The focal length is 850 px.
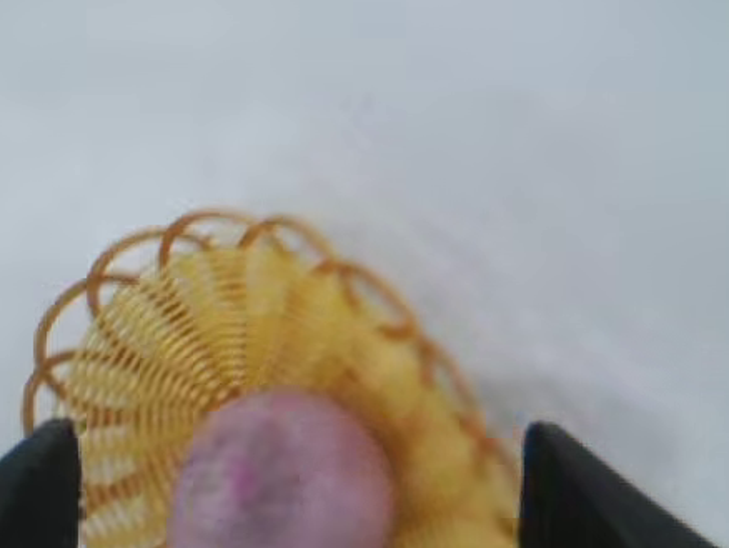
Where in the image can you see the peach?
(280, 508)

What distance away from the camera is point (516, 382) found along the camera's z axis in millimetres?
268

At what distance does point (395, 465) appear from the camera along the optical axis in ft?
0.830

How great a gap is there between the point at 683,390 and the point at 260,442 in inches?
4.89

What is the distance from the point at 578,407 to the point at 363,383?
0.212 feet

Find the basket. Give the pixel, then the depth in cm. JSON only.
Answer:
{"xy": [183, 313], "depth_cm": 26.1}

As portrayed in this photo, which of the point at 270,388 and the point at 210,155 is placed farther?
the point at 210,155

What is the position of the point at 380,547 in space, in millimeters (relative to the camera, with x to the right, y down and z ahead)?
(4, 77, 242)

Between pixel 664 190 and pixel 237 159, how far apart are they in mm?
144

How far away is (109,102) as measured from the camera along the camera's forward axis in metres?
0.324

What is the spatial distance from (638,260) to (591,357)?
0.034 metres

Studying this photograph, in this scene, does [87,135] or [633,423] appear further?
[87,135]

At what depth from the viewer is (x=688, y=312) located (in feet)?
0.866

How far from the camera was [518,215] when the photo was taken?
0.281m

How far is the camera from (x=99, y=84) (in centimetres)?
32.8

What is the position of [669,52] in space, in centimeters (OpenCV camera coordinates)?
(9.9, -7.2, 28.7)

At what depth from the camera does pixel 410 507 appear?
0.251 meters

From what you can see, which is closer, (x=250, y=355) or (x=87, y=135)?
(x=250, y=355)

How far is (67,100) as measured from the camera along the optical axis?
0.328 m
